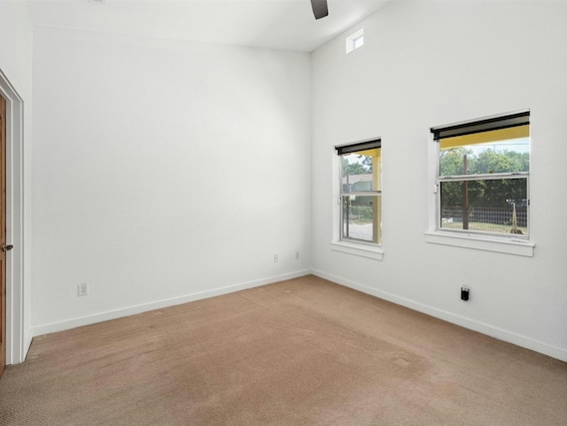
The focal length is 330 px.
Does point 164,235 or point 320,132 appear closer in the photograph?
point 164,235

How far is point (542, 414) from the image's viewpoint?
6.19ft

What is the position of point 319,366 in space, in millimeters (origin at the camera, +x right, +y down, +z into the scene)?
(273, 1158, 2506)

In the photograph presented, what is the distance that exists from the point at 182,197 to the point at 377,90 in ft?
8.61

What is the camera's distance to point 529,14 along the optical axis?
2.58 metres

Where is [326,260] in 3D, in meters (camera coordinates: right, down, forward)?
(0.63, 0.70, 4.87)

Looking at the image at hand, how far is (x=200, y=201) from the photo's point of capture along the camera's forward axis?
4125 mm

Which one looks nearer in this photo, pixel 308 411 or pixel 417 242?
pixel 308 411

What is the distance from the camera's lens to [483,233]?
3.07m

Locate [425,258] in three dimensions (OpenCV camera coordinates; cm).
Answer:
(149, 48, 346)

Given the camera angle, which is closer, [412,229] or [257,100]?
[412,229]

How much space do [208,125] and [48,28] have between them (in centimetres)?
173

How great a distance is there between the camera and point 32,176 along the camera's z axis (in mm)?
3159

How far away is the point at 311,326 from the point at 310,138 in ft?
9.49

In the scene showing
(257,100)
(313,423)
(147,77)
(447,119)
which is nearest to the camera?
(313,423)

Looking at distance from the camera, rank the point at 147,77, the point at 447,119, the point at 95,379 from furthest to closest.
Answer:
1. the point at 147,77
2. the point at 447,119
3. the point at 95,379

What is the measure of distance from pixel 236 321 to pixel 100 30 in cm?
329

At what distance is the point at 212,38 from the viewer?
4.01m

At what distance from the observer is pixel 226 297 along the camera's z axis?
418 centimetres

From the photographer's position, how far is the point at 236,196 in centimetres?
440

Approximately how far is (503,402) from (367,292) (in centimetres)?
217

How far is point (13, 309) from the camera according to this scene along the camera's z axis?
2.67 meters

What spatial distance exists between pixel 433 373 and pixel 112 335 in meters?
2.81
